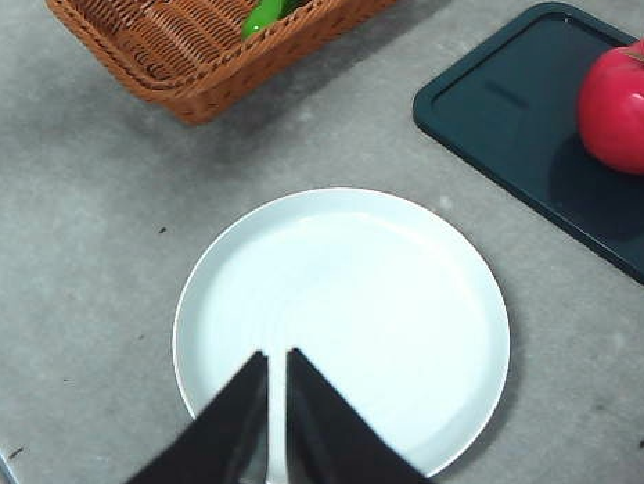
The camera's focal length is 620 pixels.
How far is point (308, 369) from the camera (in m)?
0.111
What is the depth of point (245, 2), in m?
0.526
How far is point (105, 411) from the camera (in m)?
0.359
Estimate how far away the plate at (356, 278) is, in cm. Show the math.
Physical size: about 18.5 cm
Opposite edges: (174, 353), (506, 318)
Size in the image = sqrt((506 - 174)^2 + (353 - 318)^2) = 334 px
Distance = focal length * physical size / size in the image = 620 * 18.5 / 334 = 34.3 cm
